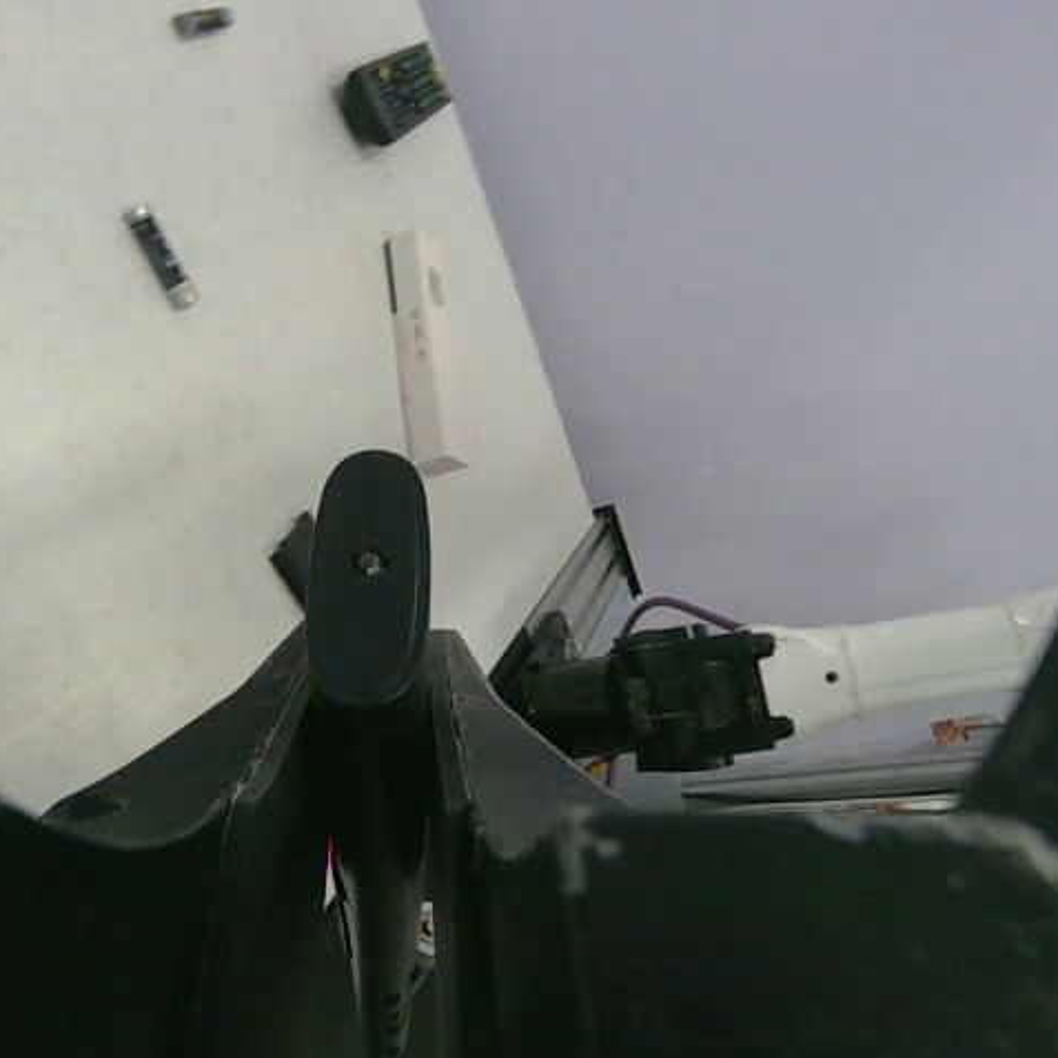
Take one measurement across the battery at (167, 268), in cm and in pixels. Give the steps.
Physical size ≈ 4.2 cm
Edge pixels: (135, 210), (188, 304)
Apparent size = √((188 − 135)² + (304 − 210)²) = 108 px
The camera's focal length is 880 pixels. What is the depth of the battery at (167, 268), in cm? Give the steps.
Depth = focal length × physical size ÷ apparent size = 880 × 4.2 ÷ 108 = 34.2 cm
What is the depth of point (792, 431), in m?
0.73
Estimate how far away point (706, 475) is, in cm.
77.4
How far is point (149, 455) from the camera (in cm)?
33.3
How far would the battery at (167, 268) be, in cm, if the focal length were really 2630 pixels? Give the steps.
Depth = focal length × physical size ÷ apparent size = 2630 × 4.2 ÷ 108 = 102.3 cm
